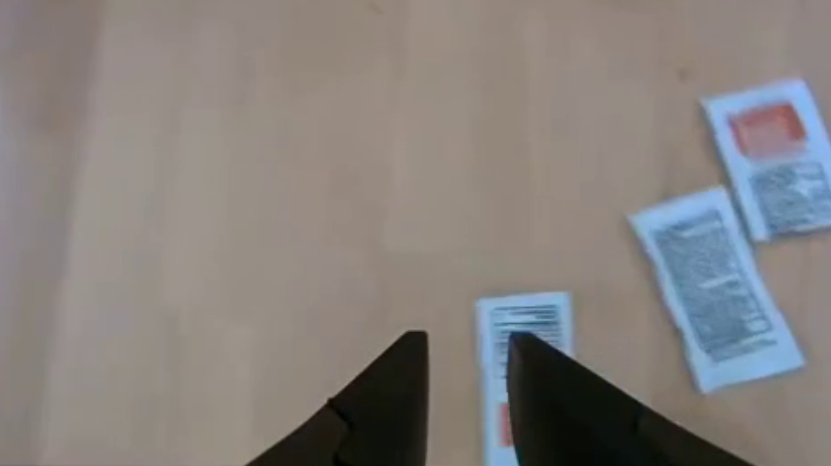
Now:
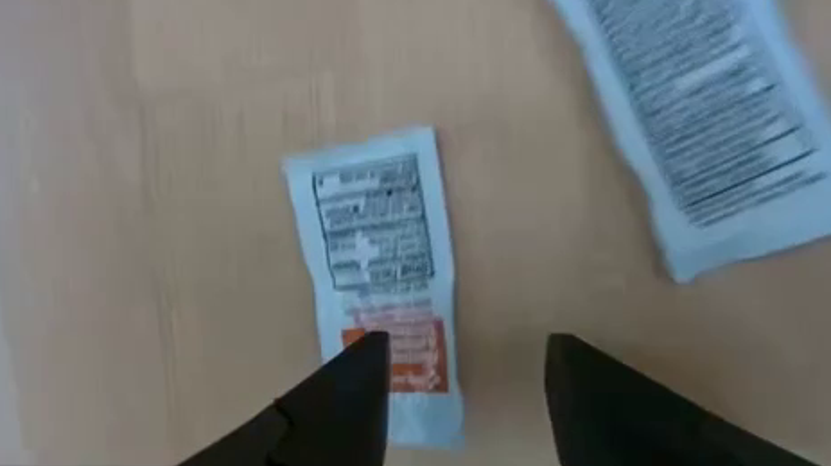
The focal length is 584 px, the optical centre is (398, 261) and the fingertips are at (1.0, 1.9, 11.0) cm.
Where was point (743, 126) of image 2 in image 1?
[735, 311]
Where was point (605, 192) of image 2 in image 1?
[663, 339]
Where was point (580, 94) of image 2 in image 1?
[651, 285]
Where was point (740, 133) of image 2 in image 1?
[733, 315]
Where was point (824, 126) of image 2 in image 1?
[776, 317]
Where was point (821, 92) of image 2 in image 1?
[774, 300]
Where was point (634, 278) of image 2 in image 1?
[677, 388]
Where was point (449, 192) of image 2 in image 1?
[576, 328]
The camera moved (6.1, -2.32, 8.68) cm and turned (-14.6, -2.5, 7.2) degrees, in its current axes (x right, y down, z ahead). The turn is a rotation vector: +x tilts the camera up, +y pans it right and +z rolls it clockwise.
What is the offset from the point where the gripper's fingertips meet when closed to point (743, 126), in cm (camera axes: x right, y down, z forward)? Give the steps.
Match in image 1: (735, 311)
Lens distortion: small
With the camera's turn undone = (735, 311) rotated by (14.6, 2.5, -7.2) degrees = (772, 114)
Parallax in x = 772 - 743 = 29 px
Pixels from centre = 772 - 398 = 374 px
Depth = (focal length * move right - pixels from centre * move ahead) / parallax = (584 * 6.1 - 374 * 8.68) / 29 = (3562.4 - 3246.32) / 29 = 316.08 / 29 = 10.9 cm
Right of the camera = (x - centre x) * depth / focal length = (743 - 398) * 10.9 / 584 = 6.4 cm
Down from the camera = (y - centre y) * depth / focal length = (126 - 261) * 10.9 / 584 = -2.5 cm
Offset = (right, down, depth) - fingertips = (6.4, -2.5, 10.9) - (1.0, 1.9, 11.0) = (5.4, -4.4, -0.1) cm
If I closed now, would that point be between the fingertips? no
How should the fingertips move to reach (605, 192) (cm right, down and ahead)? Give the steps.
Match in image 1: (663, 339)
Lens distortion: small
With the camera's turn undone = (663, 339) rotated by (14.6, 2.5, -7.2) degrees = (695, 153)
Parallax in x = 695 - 605 = 90 px
Pixels from centre = 695 - 398 = 297 px
Depth = (focal length * move right - pixels from centre * move ahead) / parallax = (584 * 6.1 - 297 * 8.68) / 90 = (3562.4 - 2577.96) / 90 = 984.44 / 90 = 10.9 cm
Right of the camera = (x - centre x) * depth / focal length = (605 - 398) * 10.9 / 584 = 3.9 cm
Down from the camera = (y - centre y) * depth / focal length = (192 - 261) * 10.9 / 584 = -1.3 cm
Offset = (right, down, depth) - fingertips = (3.9, -1.3, 10.9) - (1.0, 1.9, 11.0) = (2.9, -3.2, -0.1) cm
If I closed now, would that point be between the fingertips? no
